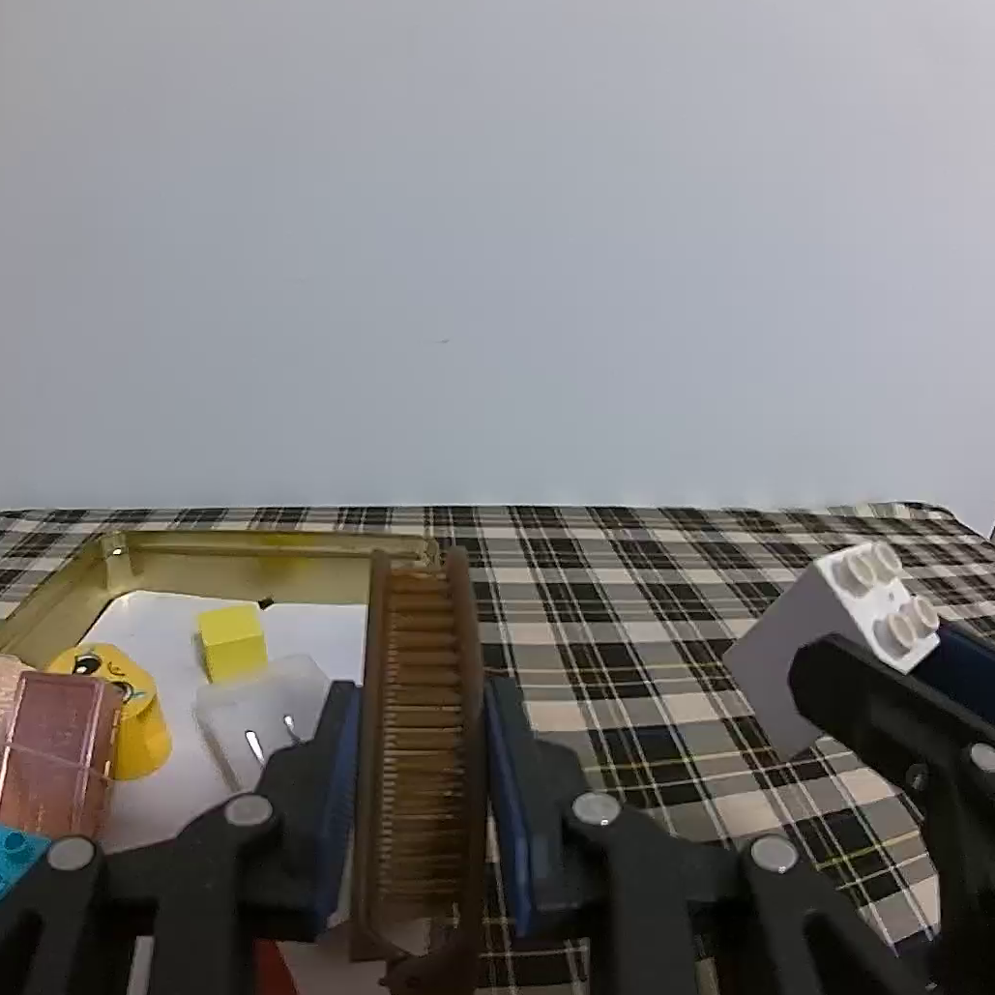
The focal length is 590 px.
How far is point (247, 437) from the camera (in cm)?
46.0
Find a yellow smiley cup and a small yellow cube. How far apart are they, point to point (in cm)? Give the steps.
Yellow smiley cup: at (120, 701), depth ≈ 18.3 cm
Small yellow cube: at (233, 643), depth ≈ 25.0 cm
Gap across the image ≈ 2.5 cm
Depth gap = 25.0 − 18.3 = 6.7 cm
Straight-line distance = √(gap across the image² + depth gap²) = √(2.5² + 6.7²) = 7.2 cm
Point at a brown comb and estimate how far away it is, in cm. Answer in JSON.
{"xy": [422, 711], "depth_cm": 11.2}
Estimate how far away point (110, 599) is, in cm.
31.0
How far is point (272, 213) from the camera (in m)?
0.386
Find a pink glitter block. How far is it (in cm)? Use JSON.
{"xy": [57, 764], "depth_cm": 15.8}
